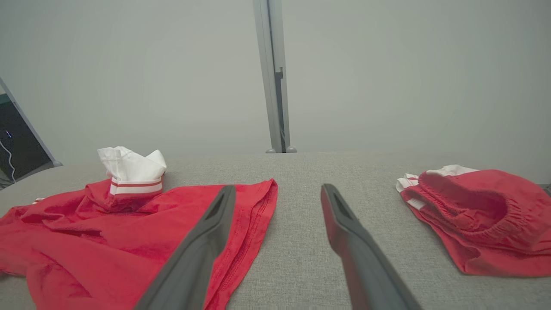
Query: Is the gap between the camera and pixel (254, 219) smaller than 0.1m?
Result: no
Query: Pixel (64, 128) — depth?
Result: 81.8cm
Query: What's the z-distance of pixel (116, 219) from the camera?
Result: 26.9cm
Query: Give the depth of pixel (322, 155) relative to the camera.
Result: 42.9cm
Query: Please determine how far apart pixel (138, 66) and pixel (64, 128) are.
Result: 46.3cm
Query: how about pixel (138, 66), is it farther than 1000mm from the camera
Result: no
